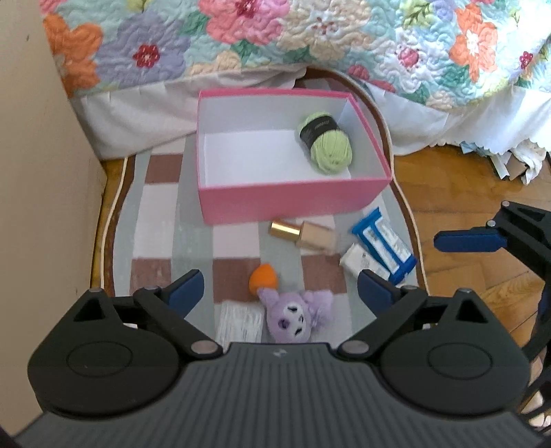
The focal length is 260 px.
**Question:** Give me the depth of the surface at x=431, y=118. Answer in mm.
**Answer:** Close to 440 millimeters.

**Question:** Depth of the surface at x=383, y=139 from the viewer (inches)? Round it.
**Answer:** About 20 inches from the camera.

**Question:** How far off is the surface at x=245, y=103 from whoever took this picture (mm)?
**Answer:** Somewhere near 422 millimeters.

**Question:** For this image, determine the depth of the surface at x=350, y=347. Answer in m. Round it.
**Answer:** I'd say 0.06 meters.

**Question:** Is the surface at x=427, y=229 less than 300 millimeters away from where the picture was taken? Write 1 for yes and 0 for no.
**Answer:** 0

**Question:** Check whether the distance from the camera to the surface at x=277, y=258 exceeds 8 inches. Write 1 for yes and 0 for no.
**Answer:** 1

